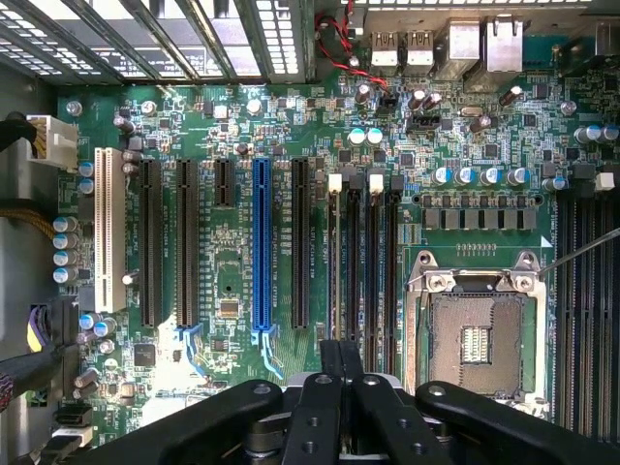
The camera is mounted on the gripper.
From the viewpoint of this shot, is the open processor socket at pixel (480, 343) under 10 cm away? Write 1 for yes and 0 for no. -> 0
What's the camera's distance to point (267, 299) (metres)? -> 0.204 m.
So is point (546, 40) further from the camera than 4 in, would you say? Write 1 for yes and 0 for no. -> 1
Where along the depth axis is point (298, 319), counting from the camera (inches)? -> 8.0 in.
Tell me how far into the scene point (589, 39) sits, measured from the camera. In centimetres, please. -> 18.8 cm.
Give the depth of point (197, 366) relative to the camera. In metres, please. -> 0.198 m.
